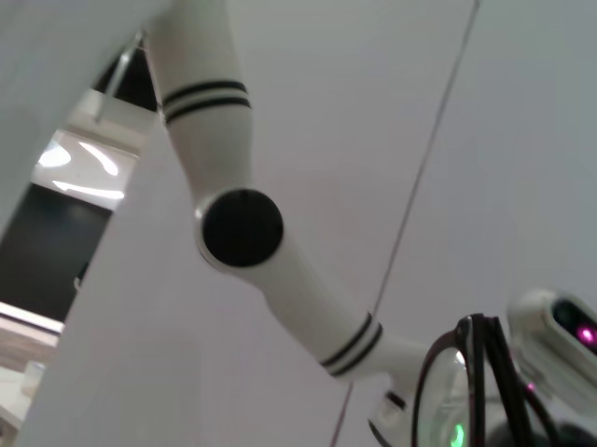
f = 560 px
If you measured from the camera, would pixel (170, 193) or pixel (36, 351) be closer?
pixel (170, 193)
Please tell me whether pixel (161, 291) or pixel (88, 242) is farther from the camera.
pixel (88, 242)
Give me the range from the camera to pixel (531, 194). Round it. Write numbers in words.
seventy-two centimetres
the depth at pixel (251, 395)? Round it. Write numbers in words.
sixty-six centimetres
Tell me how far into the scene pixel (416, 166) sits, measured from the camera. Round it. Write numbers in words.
seventy-one centimetres
